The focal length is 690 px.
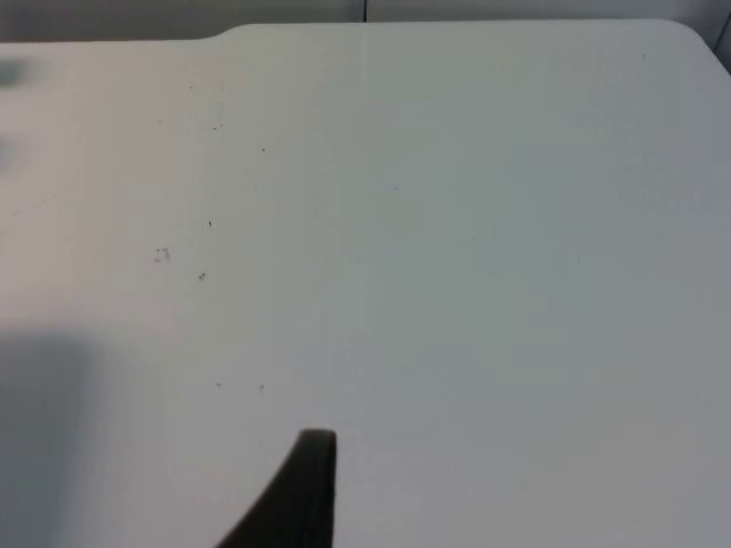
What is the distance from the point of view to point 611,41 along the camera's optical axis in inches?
28.61

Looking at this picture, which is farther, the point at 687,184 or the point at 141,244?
the point at 687,184

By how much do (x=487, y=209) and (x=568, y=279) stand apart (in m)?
0.089

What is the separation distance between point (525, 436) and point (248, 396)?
0.565 ft

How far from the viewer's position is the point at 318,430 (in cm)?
42.2

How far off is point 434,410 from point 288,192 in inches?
8.95

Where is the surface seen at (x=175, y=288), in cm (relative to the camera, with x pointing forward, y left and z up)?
(49.3, 13.3, 0.4)

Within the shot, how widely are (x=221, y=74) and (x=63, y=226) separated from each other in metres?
0.228

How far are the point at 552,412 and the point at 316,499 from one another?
36.8cm

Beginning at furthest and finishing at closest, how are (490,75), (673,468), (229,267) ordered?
(490,75) > (229,267) > (673,468)

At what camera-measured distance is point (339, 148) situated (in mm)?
601

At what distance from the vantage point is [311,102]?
0.644 meters

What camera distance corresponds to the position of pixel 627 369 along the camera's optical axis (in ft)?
1.502

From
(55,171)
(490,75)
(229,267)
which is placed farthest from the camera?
(490,75)

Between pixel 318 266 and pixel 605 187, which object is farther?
pixel 605 187

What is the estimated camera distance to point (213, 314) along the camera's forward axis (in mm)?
479

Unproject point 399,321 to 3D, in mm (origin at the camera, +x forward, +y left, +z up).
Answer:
(478, -24, -19)

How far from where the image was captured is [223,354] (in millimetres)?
457

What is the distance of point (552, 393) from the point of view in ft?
1.456

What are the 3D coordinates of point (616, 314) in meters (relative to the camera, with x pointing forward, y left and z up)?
(0.488, -0.175, -0.014)

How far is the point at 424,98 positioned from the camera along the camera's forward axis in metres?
0.652

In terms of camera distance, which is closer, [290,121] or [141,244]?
[141,244]

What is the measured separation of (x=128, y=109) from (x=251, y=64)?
0.420 feet
